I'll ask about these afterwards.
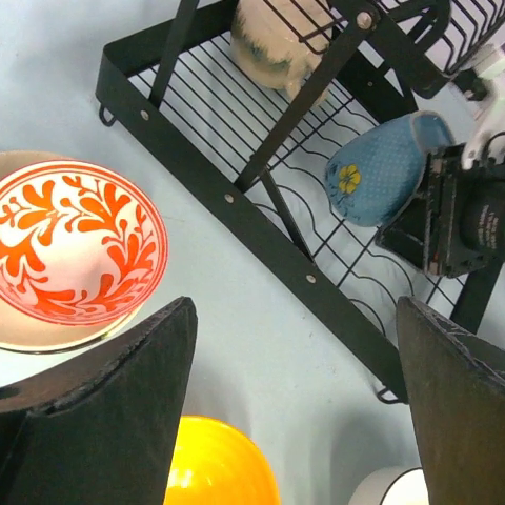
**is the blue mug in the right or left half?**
right

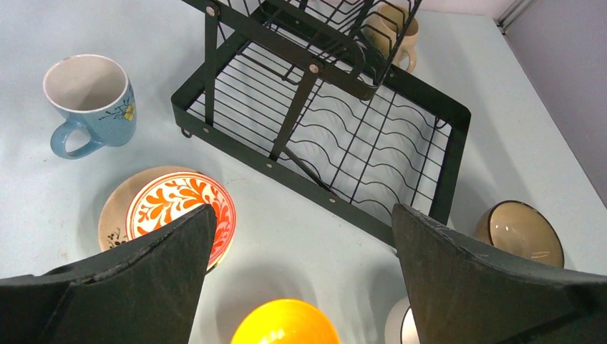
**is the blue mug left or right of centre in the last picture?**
left

